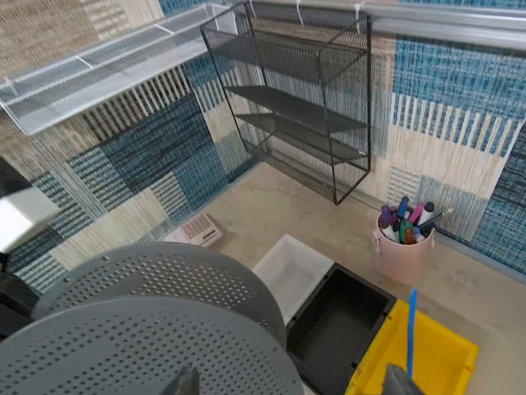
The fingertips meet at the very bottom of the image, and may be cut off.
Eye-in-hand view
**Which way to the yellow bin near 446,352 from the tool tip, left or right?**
right

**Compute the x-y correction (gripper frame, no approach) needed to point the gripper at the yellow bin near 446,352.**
243mm right, 278mm down

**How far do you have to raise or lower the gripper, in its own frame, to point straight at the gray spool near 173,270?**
34mm down

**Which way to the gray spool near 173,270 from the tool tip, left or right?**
left

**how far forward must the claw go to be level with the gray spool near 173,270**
roughly 109mm

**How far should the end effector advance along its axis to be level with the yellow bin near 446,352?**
roughly 246mm

